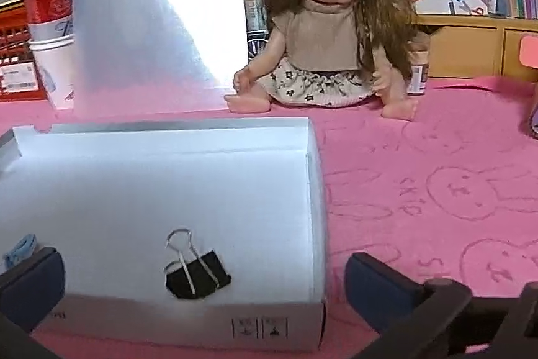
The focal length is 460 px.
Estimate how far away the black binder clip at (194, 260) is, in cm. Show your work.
Real size ≈ 3.3 cm
Edge pixels: (165, 280), (212, 250)
Size in pixels = √((212 − 165)² + (280 − 250)²) = 56 px
Depth = focal length × real size / size in pixels = 460 × 3.3 / 56 = 27.1 cm
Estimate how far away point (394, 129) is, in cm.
44.9
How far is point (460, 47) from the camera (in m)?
0.539
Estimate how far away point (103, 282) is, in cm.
27.9
